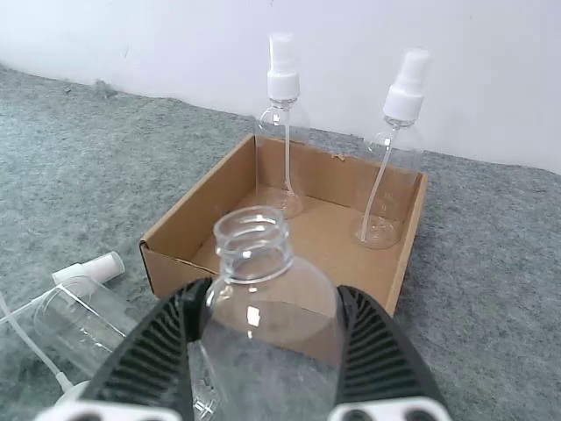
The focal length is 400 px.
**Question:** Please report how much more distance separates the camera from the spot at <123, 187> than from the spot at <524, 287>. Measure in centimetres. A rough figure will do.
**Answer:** approx. 10 cm

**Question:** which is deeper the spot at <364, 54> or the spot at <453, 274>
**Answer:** the spot at <364, 54>

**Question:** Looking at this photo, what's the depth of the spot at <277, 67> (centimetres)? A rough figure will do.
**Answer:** approx. 27 cm

